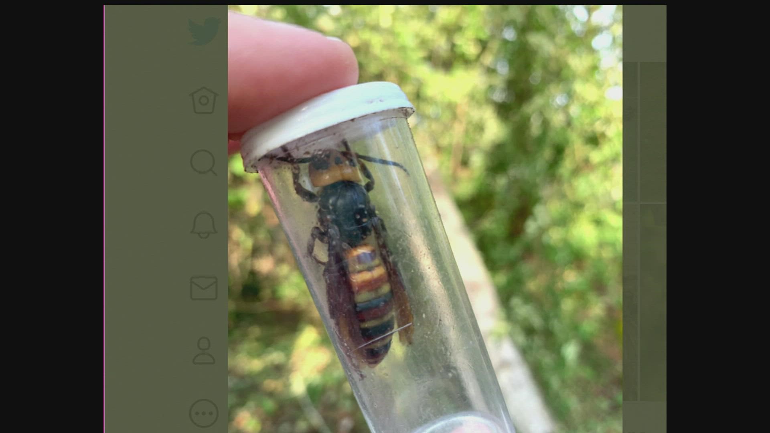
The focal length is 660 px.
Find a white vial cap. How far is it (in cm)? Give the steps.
Pixel: (321, 117)
Edge pixels: (241, 146), (400, 88)
Size in the image = √((400 − 241)² + (146 − 88)²) = 169 px
Physical size ≈ 2.8 cm
Depth = focal length × physical size ÷ size in the image = 660 × 2.8 ÷ 169 = 10.9 cm
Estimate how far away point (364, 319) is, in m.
0.116
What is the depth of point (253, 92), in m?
0.118
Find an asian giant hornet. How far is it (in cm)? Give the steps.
Pixel: (354, 253)
Edge pixels: (327, 148), (382, 359)
Size in the image = √((382 − 327)² + (359 − 148)²) = 218 px
Physical size ≈ 3.9 cm
Depth = focal length × physical size ÷ size in the image = 660 × 3.9 ÷ 218 = 11.8 cm
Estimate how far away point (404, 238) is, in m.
0.119
